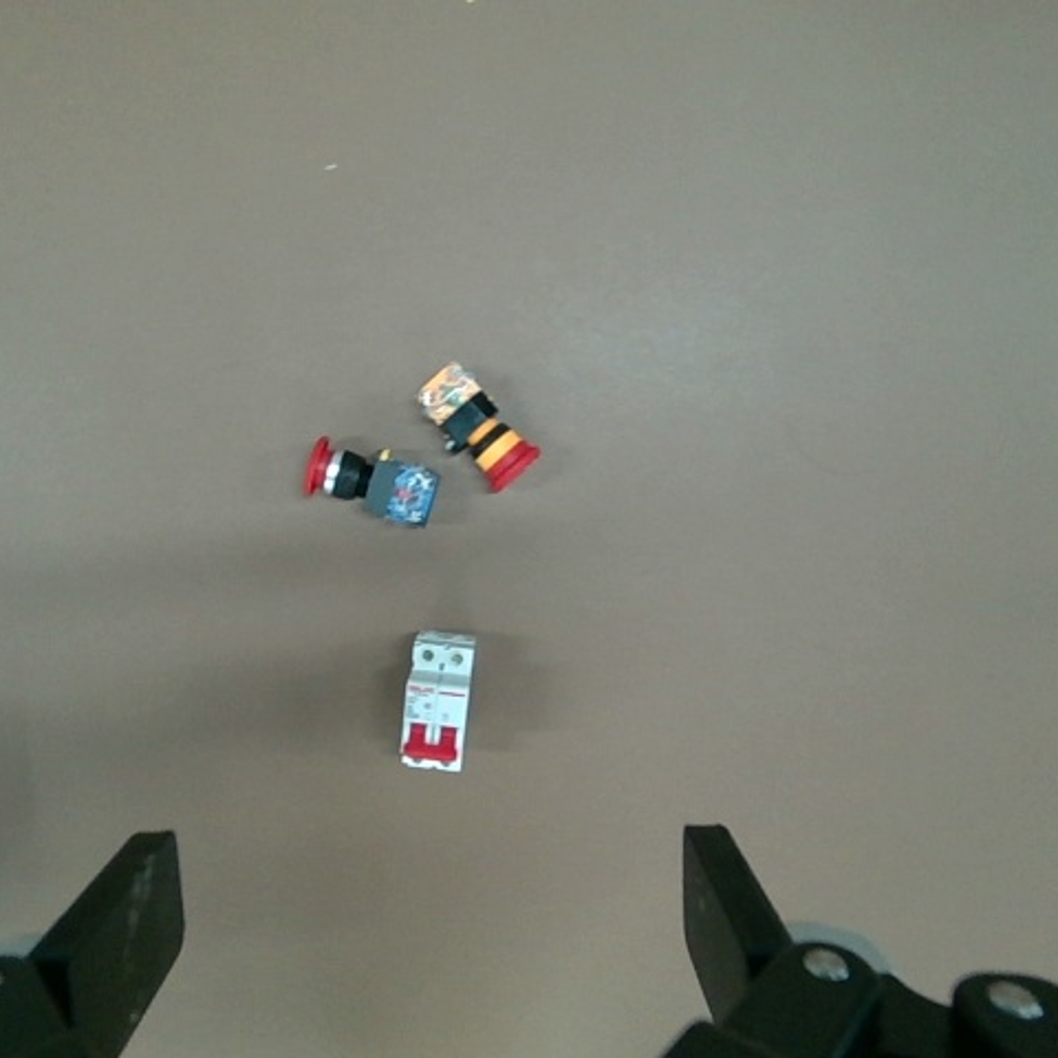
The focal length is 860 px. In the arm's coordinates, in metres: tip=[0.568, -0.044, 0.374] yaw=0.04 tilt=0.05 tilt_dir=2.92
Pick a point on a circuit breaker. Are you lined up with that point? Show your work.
Circuit breaker: pixel (439, 699)
Spot straight below the gripper: (491, 564)
Error right in the image: about -0.029 m
Error up in the image: about -0.069 m
Image right, in the arm's axes = (cos(yaw), sin(yaw)) = (cos(0.04), sin(0.04)) = (0.999, 0.040)
Image up, in the arm's axes = (-sin(yaw), cos(yaw)) = (-0.040, 0.999)
Move = error right * image right + error up * image up = -0.029 * (0.999, 0.040) + (-0.069) * (-0.040, 0.999) = (-0.026, -0.070) m
New position = tip + move = (0.568, -0.044) + (-0.026, -0.070) = (0.542, -0.114) m
Length of the move = sqrt((-0.026)^2 + (-0.070)^2) = 0.075 m
Lined up (within 0.02 m)? 0.075 >= 0.02, so no
